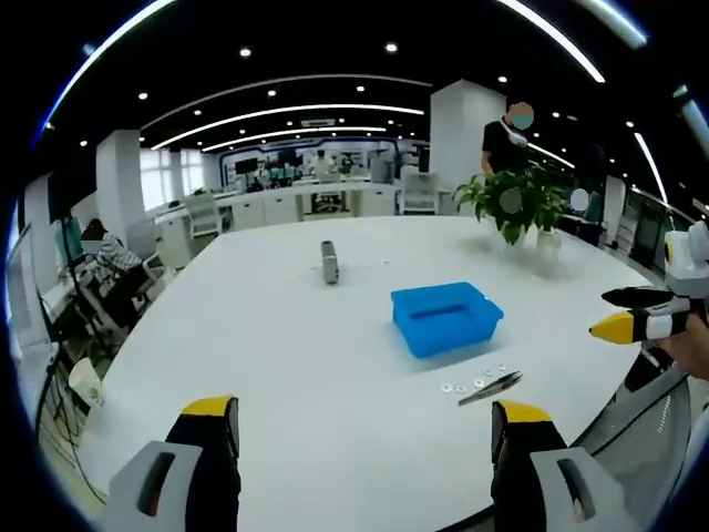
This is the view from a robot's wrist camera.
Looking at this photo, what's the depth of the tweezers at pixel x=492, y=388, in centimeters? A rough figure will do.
About 28 cm.
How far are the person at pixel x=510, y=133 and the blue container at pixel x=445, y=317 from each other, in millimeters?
About 1622 mm.
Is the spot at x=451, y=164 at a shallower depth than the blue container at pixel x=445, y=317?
Nope.
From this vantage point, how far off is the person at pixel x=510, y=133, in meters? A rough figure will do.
About 1.17 m.
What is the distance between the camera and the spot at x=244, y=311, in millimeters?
About 441 mm.
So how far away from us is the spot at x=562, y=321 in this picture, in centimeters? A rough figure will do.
About 39 cm.
